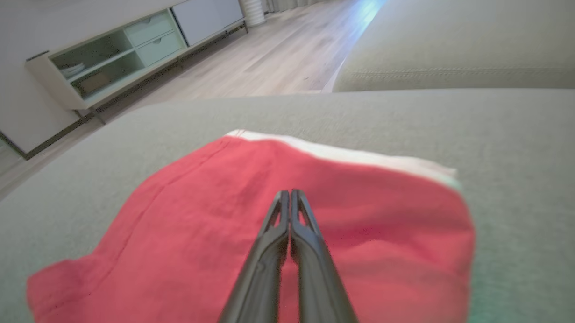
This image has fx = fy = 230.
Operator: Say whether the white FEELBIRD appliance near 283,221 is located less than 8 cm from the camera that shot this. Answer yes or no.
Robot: can't see any white FEELBIRD appliance
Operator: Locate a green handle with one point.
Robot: no green handle in view
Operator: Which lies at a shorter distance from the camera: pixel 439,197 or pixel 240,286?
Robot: pixel 240,286
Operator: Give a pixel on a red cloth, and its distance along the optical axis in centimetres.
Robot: 198,217, 11 cm
